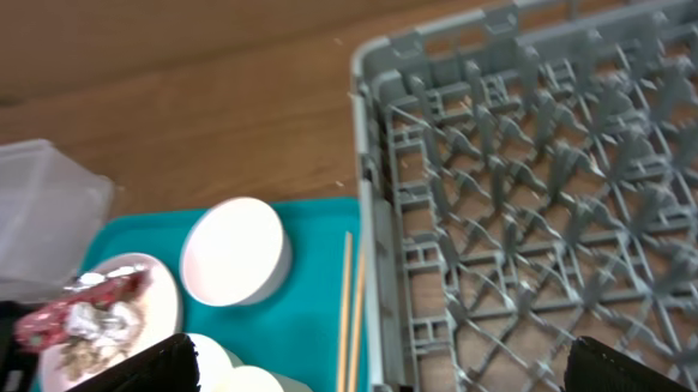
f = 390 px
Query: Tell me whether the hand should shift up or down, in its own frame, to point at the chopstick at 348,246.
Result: down
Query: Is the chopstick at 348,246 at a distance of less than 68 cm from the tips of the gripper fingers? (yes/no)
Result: yes
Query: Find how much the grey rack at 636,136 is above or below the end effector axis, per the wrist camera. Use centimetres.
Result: 0.5 up
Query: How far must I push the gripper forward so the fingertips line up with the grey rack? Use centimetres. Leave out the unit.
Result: 21.5
